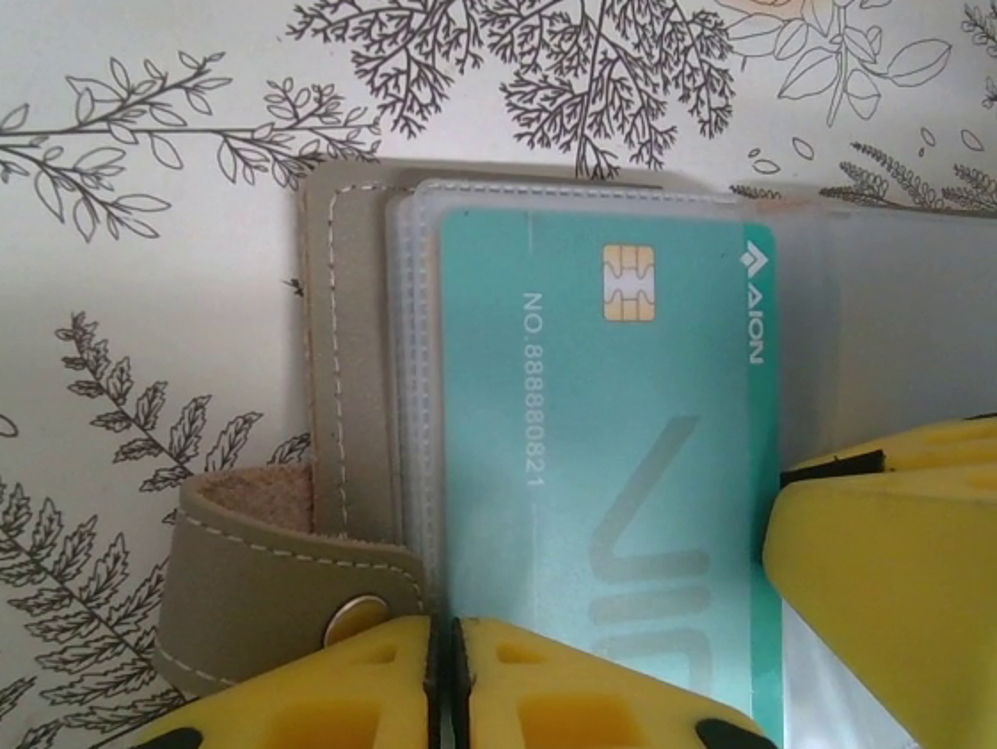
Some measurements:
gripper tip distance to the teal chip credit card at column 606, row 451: 1.4 in
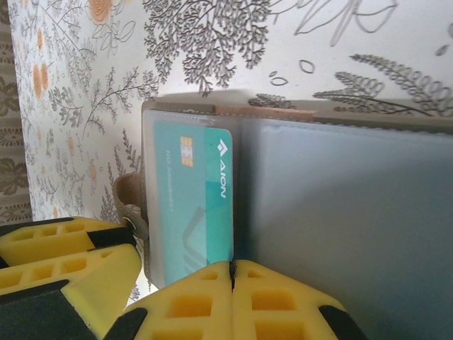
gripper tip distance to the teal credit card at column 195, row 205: 1.1 in
